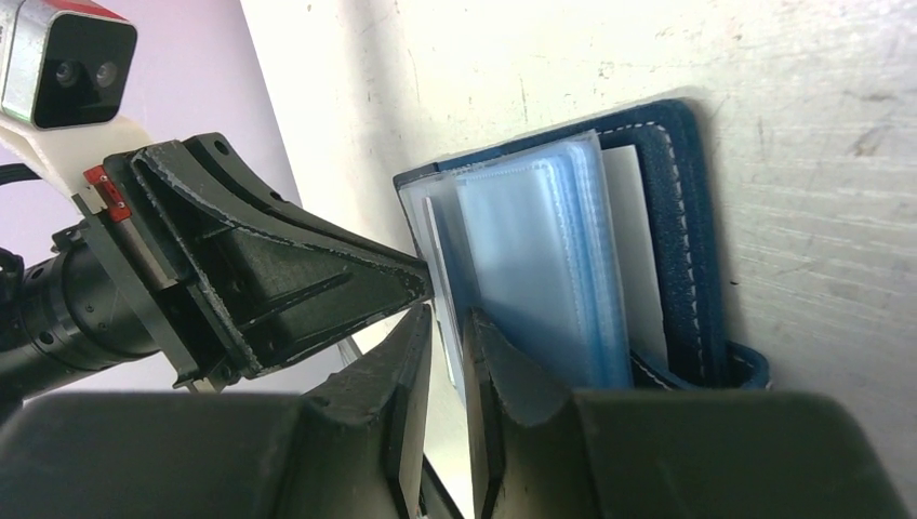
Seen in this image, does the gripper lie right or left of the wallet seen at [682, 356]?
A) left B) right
A
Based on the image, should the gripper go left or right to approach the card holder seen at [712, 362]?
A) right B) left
A
